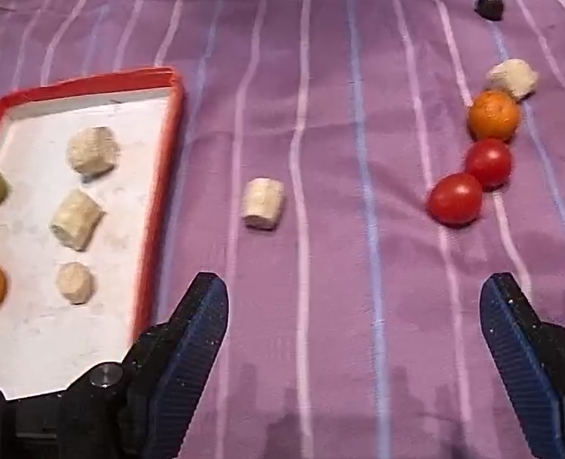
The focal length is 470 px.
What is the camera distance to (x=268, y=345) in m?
0.258

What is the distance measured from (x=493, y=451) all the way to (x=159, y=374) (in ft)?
0.647

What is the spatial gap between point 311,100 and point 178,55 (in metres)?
0.140

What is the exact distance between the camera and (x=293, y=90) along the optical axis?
0.337 meters

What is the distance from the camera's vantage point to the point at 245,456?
23.0 centimetres

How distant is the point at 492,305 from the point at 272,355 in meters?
0.170

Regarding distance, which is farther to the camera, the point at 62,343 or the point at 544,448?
the point at 62,343

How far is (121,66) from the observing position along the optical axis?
0.383 meters

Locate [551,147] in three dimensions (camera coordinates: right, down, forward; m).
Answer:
(0.187, -0.054, 0.283)

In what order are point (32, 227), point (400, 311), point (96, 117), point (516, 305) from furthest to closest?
point (96, 117)
point (32, 227)
point (400, 311)
point (516, 305)

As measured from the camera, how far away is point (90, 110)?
378mm

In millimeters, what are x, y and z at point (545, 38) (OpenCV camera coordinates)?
(227, -162, 332)

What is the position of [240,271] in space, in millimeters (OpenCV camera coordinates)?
(-26, 26, 283)

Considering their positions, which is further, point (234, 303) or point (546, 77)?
point (546, 77)

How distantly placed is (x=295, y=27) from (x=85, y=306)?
0.288 m

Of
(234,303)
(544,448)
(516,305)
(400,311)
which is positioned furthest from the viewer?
(234,303)

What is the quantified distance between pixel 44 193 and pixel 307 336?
9.38 inches

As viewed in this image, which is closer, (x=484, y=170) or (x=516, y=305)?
(x=516, y=305)

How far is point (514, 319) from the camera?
9.1 centimetres

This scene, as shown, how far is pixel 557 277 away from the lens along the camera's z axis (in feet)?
0.778

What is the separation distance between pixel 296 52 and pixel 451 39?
130 millimetres

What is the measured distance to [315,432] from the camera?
0.230 m

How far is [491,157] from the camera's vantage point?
0.261 meters
